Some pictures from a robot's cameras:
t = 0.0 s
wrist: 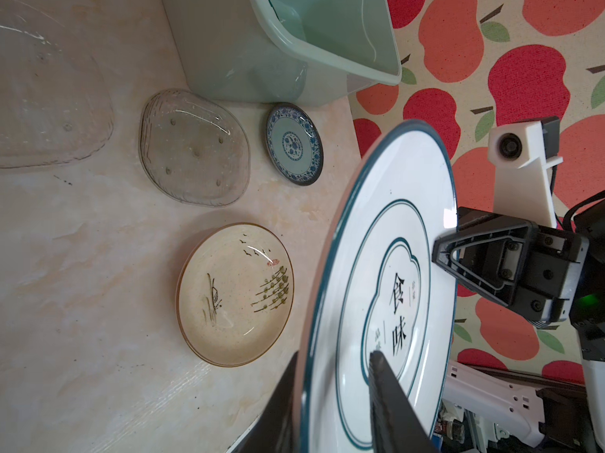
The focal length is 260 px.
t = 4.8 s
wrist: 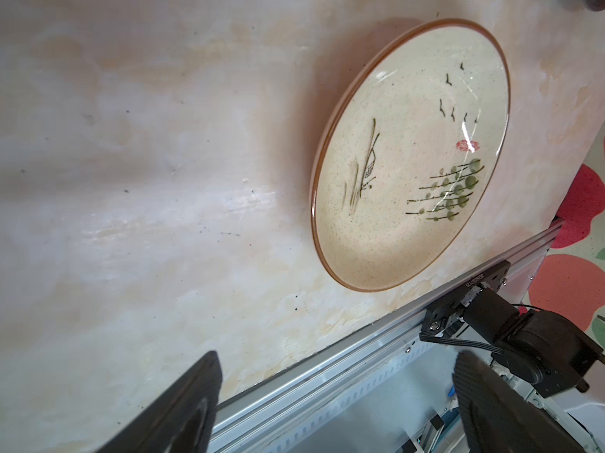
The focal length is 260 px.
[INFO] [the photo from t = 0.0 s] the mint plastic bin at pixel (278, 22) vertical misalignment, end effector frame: Up by 12.7 centimeters
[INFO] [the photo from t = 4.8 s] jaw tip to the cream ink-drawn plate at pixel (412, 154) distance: 16.2 centimeters
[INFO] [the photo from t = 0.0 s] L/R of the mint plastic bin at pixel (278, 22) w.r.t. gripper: Left
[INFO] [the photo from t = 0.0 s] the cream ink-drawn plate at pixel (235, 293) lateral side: Left
